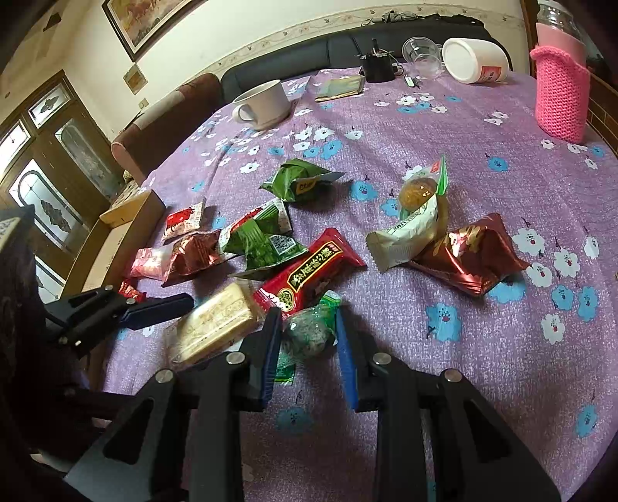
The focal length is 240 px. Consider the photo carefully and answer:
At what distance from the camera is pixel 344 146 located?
211mm

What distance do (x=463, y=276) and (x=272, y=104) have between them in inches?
13.47

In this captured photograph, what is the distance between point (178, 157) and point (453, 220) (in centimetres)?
52.2

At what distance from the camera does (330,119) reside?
269mm

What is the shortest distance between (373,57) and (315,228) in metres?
0.370

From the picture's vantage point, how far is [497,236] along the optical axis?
3.42 inches

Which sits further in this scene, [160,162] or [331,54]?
[160,162]

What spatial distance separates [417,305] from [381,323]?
0.022m

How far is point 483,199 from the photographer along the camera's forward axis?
0.132m

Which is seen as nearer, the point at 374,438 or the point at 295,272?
the point at 374,438

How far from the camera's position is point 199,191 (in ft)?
0.924

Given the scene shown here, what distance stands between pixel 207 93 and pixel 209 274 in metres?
1.782

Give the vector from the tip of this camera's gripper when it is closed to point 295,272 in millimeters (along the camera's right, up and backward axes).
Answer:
(-7, 27, -5)

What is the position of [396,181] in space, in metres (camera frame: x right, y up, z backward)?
(0.070, 0.058, -0.171)

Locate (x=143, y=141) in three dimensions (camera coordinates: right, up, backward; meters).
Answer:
(-0.937, 0.659, -1.016)

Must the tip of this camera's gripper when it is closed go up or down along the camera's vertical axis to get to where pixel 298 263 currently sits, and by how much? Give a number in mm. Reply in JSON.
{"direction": "up", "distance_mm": 32}

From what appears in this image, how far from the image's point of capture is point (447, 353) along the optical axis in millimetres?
94

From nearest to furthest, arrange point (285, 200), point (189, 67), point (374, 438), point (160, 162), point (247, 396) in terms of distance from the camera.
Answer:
point (247, 396) < point (374, 438) < point (285, 200) < point (160, 162) < point (189, 67)

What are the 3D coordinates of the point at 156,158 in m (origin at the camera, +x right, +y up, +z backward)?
(-0.896, 0.580, -1.131)

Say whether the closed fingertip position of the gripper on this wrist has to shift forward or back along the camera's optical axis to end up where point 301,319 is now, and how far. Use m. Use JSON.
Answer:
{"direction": "back", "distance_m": 0.023}

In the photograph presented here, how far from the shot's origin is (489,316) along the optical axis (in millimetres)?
93

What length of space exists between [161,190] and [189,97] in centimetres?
140.5

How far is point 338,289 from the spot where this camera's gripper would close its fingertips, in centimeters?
2.6

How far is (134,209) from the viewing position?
30.5 centimetres

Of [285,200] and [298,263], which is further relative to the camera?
[285,200]

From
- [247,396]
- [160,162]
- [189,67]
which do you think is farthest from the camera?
[189,67]

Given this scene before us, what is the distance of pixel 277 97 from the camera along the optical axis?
301mm
